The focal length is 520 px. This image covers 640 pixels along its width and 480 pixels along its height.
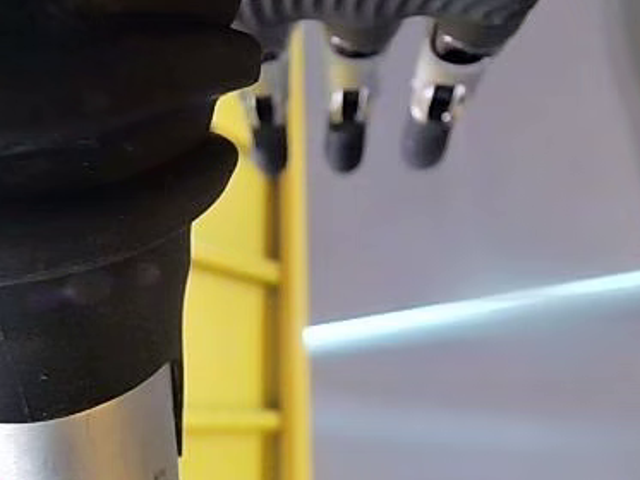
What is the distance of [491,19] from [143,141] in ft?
0.26

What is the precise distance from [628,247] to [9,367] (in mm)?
736

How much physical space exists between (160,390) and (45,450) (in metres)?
0.02

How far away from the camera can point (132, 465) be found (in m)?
0.09

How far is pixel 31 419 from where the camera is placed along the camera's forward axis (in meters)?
0.07

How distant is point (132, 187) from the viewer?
6.0cm

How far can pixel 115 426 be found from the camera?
0.260 feet

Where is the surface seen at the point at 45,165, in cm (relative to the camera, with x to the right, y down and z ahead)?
(-2.9, -0.8, 5.2)

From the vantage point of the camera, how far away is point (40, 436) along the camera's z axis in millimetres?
74

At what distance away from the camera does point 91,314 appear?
66mm

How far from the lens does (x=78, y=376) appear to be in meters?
0.07

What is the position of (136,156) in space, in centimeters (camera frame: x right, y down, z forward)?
(-2.2, -1.0, 5.9)

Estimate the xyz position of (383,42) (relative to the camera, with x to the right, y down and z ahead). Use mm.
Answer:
(17, -53, 140)

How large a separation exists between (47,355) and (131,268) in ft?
0.05

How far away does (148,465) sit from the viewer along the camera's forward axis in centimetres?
8.7

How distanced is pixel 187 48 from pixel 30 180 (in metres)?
0.02

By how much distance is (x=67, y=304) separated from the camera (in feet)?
0.21
